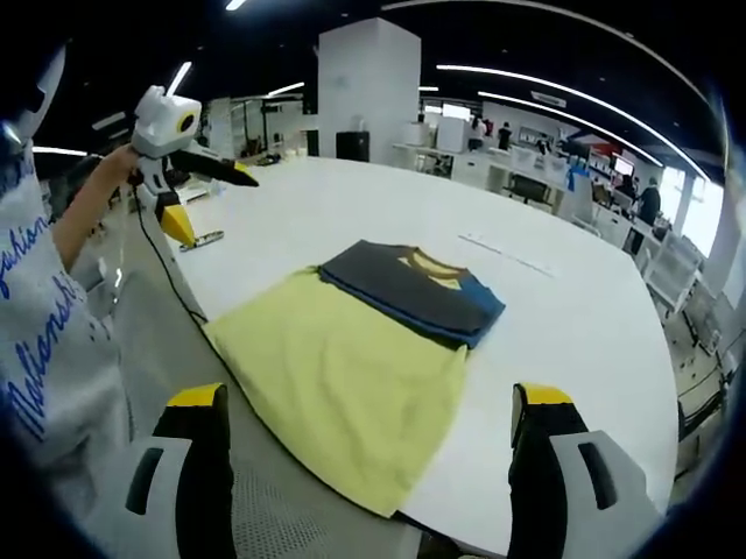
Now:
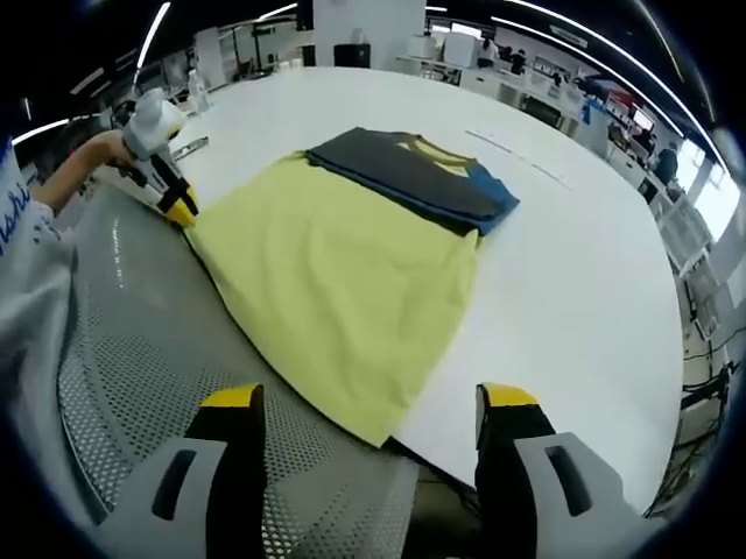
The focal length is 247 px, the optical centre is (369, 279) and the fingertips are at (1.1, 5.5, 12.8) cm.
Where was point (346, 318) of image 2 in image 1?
[358, 423]
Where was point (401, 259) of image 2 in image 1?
[403, 374]
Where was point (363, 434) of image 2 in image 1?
[374, 508]
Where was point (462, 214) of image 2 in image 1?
[454, 331]
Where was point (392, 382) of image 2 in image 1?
[396, 470]
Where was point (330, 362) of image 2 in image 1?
[346, 456]
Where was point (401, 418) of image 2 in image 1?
[405, 497]
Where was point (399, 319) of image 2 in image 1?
[401, 424]
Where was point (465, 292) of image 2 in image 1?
[457, 400]
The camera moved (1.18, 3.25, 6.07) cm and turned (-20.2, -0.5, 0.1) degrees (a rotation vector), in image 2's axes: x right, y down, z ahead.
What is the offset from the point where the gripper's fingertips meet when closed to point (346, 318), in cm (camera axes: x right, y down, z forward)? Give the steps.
Same point in image 1: (358, 423)
Lens distortion: large, but it has little effect on this depth
Without the rotation = (358, 423) rotated by (20.2, 0.5, -0.1) degrees = (362, 323)
Shift in x = 362 - 346 = 16 px
Pixels from centre = 362 - 369 = -7 px
Depth = (focal length * move right - pixels from centre * move ahead) / shift = (247 * 1.18 - (-7) * 6.07) / 16 = (291.46 - (-42.49)) / 16 = 333.95 / 16 = 20.9 cm
Right of the camera = (x - centre x) * depth / focal length = (346 - 369) * 20.9 / 247 = -1.9 cm
Down from the camera = (y - centre y) * depth / focal length = (318 - 279) * 20.9 / 247 = 3.3 cm
Offset = (right, down, depth) - fingertips = (-1.9, 3.3, 20.9) - (1.1, 5.5, 12.8) = (-3.0, -2.2, 8.1) cm
Between the fingers? no
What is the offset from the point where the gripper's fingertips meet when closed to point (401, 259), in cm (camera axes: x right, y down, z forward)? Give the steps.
Same point in image 1: (403, 374)
Lens distortion: too large to triangulate
Depth by eye: about 25.2 cm
Right of the camera = (x - centre x) * depth / focal length = (401 - 369) * 25.2 / 247 = 3.3 cm
Down from the camera = (y - centre y) * depth / focal length = (259 - 279) * 25.2 / 247 = -2.0 cm
Offset = (right, down, depth) - fingertips = (3.3, -2.0, 25.2) - (1.1, 5.5, 12.8) = (2.2, -7.5, 12.4) cm
Between the fingers? no
